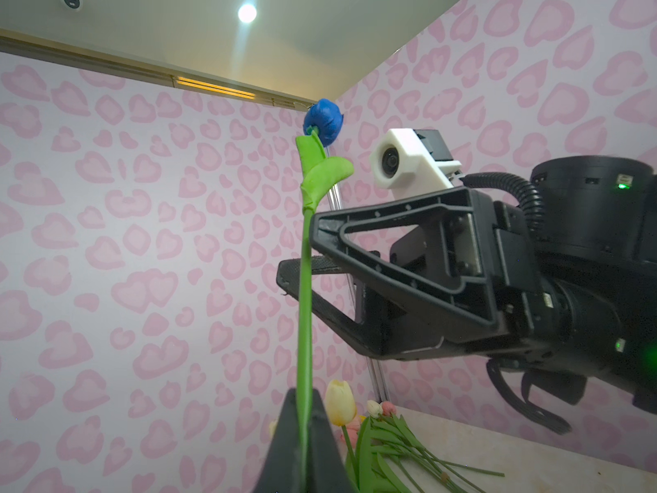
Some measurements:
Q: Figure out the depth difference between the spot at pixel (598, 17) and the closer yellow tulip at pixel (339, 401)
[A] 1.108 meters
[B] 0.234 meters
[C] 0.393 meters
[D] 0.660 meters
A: B
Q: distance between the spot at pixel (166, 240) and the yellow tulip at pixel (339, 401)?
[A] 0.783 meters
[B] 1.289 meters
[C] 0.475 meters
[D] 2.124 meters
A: C
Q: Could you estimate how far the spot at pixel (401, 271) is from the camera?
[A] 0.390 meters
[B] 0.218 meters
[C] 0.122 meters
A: C
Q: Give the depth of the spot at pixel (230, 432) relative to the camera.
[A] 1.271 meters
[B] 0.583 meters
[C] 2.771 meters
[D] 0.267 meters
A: B
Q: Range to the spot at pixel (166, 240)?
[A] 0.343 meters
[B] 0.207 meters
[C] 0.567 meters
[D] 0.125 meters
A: C
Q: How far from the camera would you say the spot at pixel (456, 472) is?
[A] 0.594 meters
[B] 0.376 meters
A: A
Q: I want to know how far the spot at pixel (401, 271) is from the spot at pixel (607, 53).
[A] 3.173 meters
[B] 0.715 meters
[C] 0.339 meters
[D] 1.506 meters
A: B
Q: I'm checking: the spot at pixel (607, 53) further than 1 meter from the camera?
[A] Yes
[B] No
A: B
